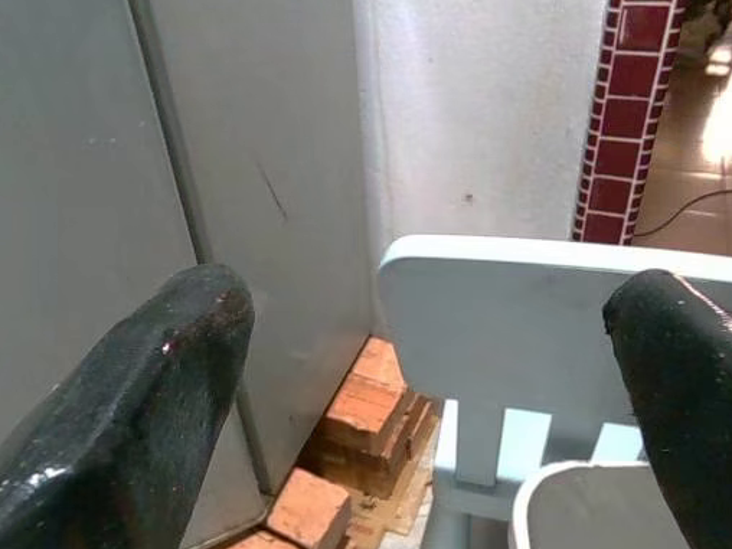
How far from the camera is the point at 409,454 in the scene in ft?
3.278

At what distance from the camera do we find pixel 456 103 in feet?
2.562

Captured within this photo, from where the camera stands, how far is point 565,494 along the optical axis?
52.0cm

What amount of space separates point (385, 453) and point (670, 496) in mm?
848

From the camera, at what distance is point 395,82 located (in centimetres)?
80.3

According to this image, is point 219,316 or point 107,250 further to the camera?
point 107,250

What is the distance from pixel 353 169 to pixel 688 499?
799mm

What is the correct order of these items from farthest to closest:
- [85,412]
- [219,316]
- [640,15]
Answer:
[640,15]
[219,316]
[85,412]

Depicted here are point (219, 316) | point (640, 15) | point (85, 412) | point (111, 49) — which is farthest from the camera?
point (640, 15)

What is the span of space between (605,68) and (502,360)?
0.379 metres

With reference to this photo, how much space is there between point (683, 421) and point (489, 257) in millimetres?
353

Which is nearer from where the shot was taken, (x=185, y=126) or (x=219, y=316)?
(x=219, y=316)

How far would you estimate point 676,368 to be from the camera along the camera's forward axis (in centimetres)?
8.1

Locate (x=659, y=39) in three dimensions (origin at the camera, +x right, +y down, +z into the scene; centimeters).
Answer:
(31.3, -25.1, 61.5)

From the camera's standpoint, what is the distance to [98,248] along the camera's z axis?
0.442 metres

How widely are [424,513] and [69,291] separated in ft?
2.344

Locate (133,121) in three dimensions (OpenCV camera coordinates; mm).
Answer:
(-177, -116, 446)

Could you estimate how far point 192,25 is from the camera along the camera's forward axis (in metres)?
0.482

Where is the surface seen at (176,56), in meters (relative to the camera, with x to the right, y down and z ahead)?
(-0.152, -0.174, 0.469)

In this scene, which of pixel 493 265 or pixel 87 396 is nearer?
pixel 87 396

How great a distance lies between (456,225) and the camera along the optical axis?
2.886 ft

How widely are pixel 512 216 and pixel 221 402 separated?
78.4 cm

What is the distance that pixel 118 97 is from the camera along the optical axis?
0.429 m
